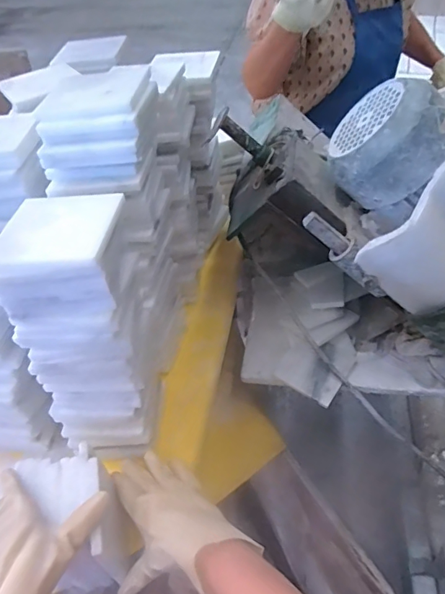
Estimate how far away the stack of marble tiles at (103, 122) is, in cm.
50.0
